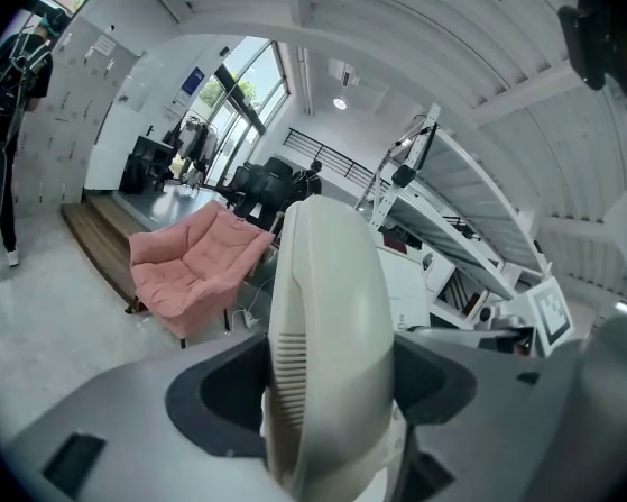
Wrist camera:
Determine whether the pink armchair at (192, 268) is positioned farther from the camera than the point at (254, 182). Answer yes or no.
No.

